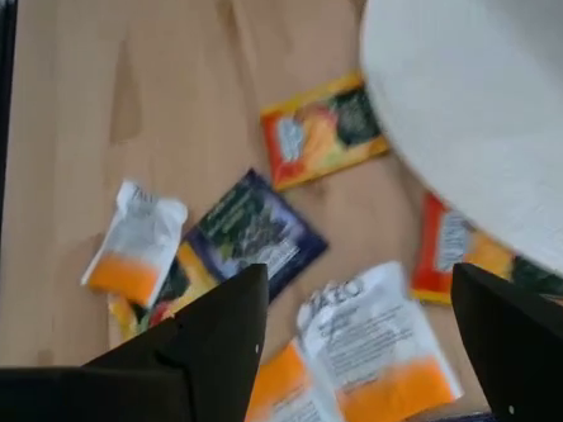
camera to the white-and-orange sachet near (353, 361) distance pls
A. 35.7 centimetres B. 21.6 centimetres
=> B.
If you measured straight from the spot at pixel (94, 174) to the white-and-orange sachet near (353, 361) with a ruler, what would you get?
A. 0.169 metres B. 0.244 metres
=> B.
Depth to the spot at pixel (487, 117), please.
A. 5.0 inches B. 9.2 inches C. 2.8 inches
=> B.
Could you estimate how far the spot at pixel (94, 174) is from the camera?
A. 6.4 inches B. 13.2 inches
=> B.
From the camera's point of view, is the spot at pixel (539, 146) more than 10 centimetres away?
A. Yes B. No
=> A.
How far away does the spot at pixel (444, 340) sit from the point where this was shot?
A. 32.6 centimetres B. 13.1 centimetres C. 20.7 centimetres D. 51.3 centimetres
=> C.
